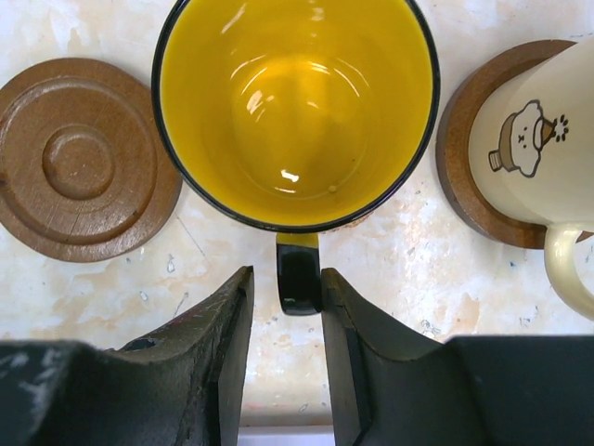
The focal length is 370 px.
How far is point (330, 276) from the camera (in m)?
0.13
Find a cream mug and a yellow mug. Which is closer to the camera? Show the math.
Cream mug: pixel (520, 140), depth ≈ 14.7 cm
Yellow mug: pixel (295, 111), depth ≈ 17.7 cm
Comparison: 14.7 < 17.7
Answer: cream mug
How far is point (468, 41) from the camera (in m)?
0.20
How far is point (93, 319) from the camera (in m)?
0.21
